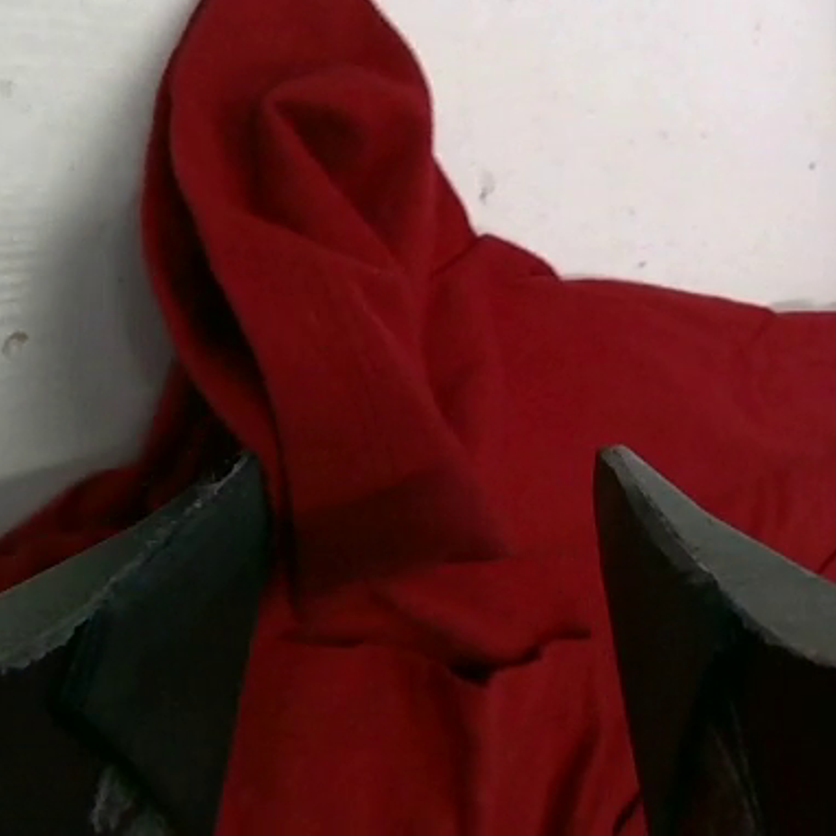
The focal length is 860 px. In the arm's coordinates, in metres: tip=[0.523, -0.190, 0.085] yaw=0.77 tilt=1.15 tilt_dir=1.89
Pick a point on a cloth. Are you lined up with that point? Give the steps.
Cloth: at (373, 670)
Going straight down, the gripper lands at: (312, 451)
Offset right in the image ≈ 0.038 m
Offset up in the image ≈ -0.057 m
Image right, in the arm's axes = (cos(yaw), sin(yaw)) = (cos(0.77), sin(0.77)) = (0.718, 0.696)
Image up, in the arm's axes = (-sin(yaw), cos(yaw)) = (-0.696, 0.718)
Move = offset right × image right + offset up × image up = 0.038 × (0.718, 0.696) + (-0.057) × (-0.696, 0.718) = (0.067, -0.014) m
Goal = tip + move = (0.523, -0.190) + (0.067, -0.014) = (0.590, -0.204) m
Distance to move = √(0.067² + (-0.014)²) = 0.068 m
Lined up (within 0.02 m)? 0.068 ≥ 0.02, so no
